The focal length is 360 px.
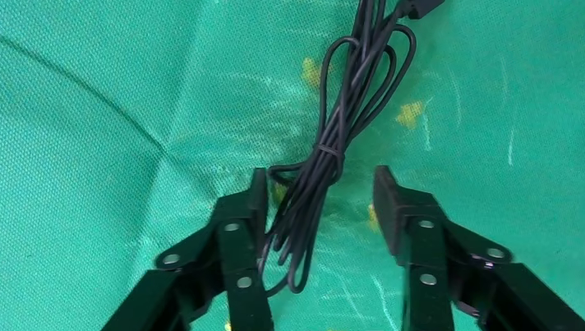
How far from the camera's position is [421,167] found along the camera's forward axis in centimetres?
19.5

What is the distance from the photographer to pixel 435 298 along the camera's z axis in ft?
0.285

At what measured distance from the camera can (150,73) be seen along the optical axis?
0.154 meters

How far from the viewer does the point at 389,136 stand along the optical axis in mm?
186

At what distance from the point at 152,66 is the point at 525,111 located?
199 mm

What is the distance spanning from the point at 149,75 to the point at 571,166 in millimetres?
247

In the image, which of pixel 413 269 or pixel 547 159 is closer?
pixel 413 269

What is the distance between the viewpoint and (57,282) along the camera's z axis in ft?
0.545

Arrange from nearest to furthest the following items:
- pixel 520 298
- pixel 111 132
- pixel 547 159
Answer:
pixel 520 298
pixel 111 132
pixel 547 159

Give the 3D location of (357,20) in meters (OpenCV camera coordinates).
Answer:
(0.029, -0.065, 0.160)

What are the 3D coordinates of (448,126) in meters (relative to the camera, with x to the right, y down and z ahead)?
(0.084, -0.021, 0.193)

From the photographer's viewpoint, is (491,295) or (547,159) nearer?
(491,295)

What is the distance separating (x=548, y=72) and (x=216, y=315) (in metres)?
0.227

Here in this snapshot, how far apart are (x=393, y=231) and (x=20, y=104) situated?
15.5cm

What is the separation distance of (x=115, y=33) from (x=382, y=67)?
0.392ft

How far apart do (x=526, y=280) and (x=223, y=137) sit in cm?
12.8

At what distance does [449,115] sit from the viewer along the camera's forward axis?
7.53 inches

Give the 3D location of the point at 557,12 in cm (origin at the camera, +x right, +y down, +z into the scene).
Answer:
(14.4, -8.3, 19.1)

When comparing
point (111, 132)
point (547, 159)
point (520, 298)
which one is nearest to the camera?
point (520, 298)

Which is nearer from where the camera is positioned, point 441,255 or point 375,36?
point 441,255

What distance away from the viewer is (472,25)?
18.2 cm

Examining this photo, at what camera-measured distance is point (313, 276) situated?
0.196 metres

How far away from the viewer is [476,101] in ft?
0.633
